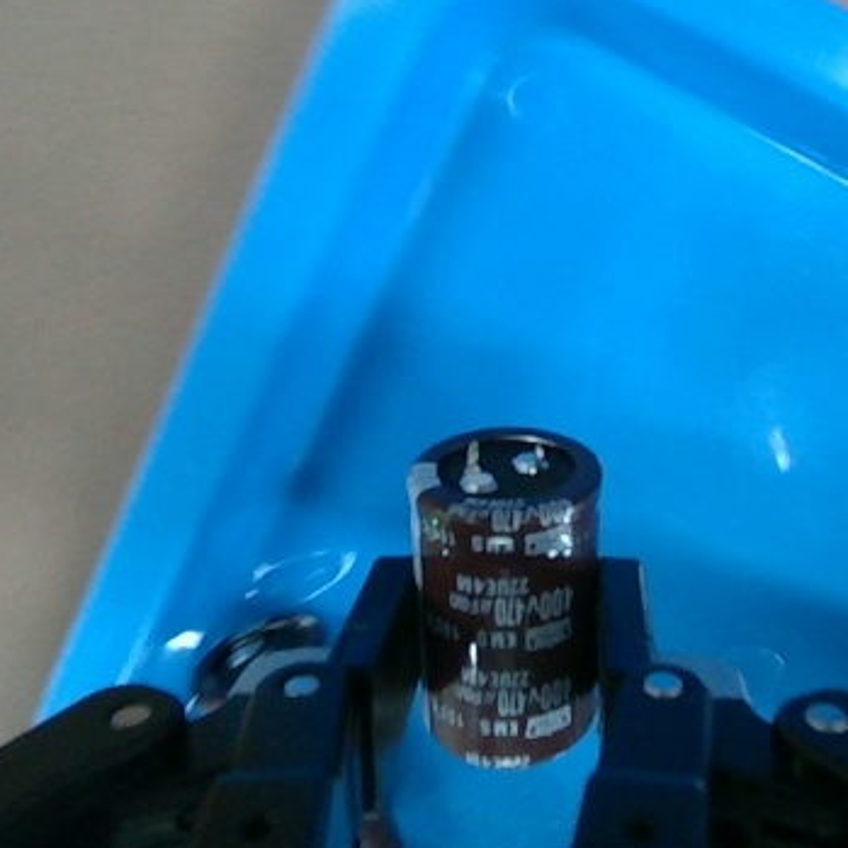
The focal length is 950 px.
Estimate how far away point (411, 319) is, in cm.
19.6
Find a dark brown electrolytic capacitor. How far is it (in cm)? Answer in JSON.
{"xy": [504, 584], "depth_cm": 13.8}
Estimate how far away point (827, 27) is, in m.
0.15
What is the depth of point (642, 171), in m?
0.19
